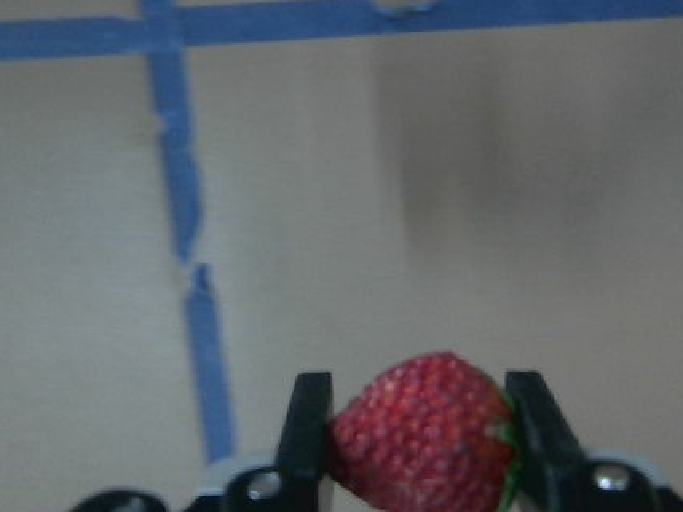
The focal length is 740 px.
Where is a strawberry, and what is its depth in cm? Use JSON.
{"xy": [425, 444], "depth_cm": 12.4}
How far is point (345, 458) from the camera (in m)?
0.13
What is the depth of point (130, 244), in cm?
19.9
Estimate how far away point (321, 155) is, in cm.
19.1
